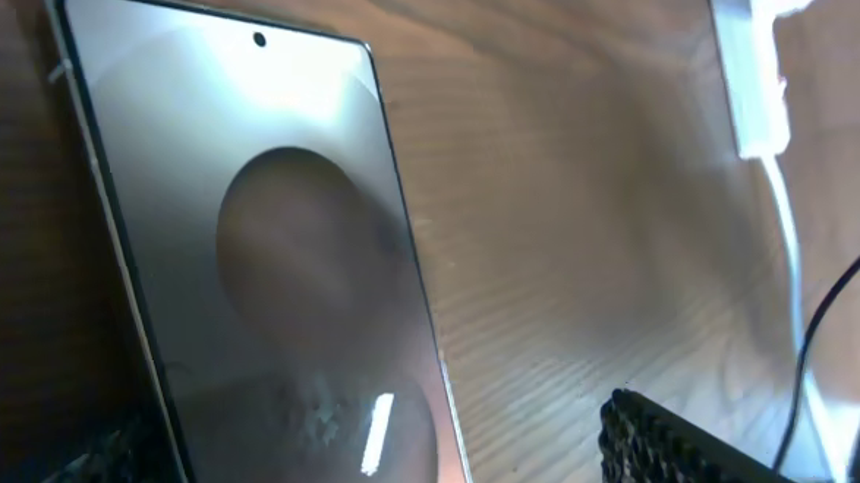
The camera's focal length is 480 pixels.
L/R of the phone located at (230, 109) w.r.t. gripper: Left.
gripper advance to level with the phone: 36mm.
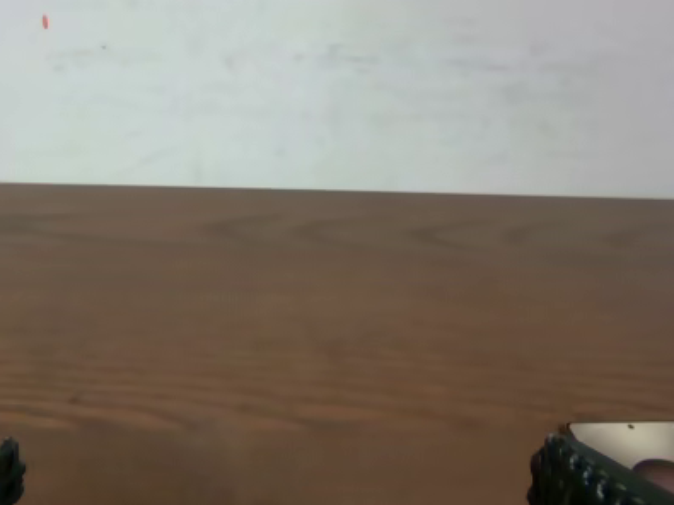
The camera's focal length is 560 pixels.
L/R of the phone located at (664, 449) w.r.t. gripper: Right.
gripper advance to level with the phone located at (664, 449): 162mm.
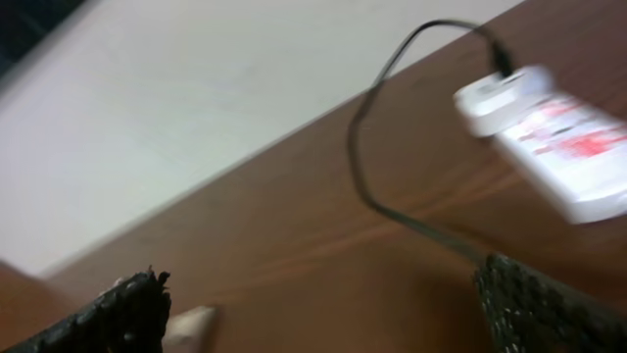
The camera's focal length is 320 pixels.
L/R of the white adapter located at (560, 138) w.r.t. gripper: Right.
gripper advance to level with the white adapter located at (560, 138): 166mm.
